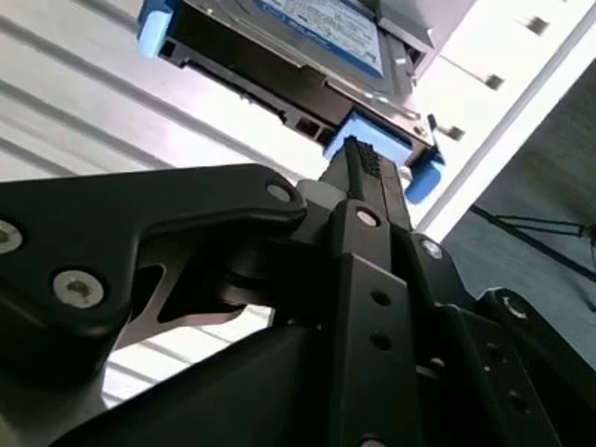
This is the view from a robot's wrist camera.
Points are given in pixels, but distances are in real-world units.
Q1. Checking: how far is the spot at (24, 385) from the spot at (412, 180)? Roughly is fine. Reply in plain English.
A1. About 16 centimetres.

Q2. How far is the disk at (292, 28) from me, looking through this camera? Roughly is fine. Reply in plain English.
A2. Depth: 22 centimetres.

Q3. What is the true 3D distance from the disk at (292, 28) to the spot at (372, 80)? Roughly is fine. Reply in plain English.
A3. They're about 4 centimetres apart.

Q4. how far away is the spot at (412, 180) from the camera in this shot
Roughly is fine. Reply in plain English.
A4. I'd say 21 centimetres.

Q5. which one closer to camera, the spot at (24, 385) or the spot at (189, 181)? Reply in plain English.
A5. The spot at (24, 385) is closer.

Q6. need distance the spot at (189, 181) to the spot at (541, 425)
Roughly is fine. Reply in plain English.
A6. Looks like 7 centimetres.

